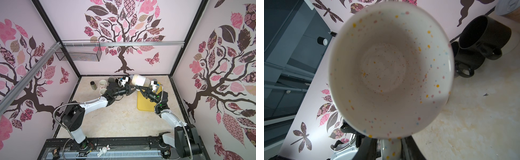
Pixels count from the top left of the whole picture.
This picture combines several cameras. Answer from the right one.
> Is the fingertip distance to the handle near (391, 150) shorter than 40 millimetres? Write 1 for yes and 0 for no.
1
